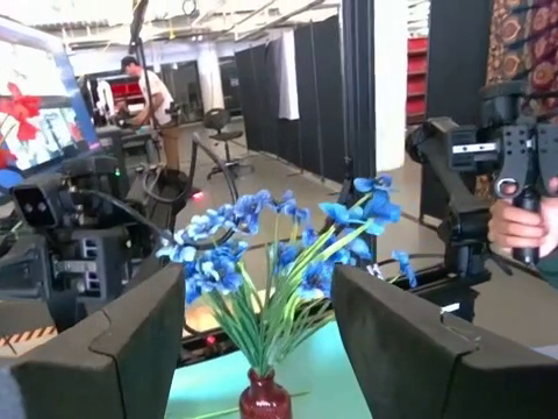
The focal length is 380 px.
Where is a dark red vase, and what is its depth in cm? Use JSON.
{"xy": [265, 397], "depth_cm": 40.4}
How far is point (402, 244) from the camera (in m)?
2.730
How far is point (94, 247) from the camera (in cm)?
31.9
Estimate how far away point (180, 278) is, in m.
0.099
